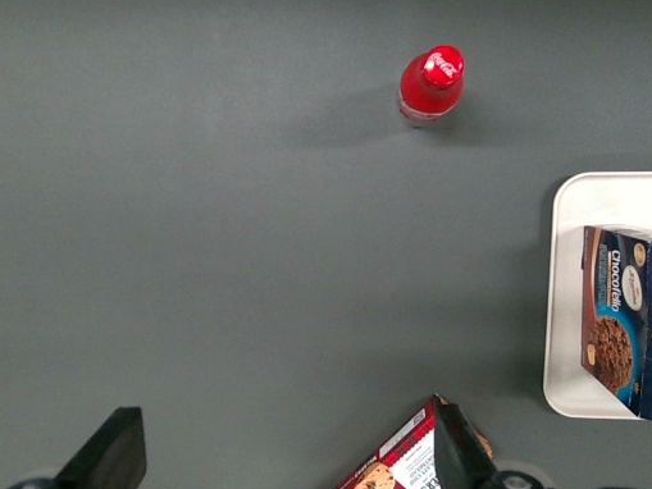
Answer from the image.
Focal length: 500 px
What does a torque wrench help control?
How tightly a bolt is fastened

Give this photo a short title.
Bottle and cookie boxes on a grey surface

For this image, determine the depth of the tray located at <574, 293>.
The depth is 54.1 centimeters.

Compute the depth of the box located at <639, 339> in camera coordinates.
40.7 centimeters.

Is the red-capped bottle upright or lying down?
The bottle is standing upright.

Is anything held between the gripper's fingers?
No, nothing is held between the gripper's fingers.

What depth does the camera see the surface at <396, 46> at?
Depth: 52.0 centimeters.

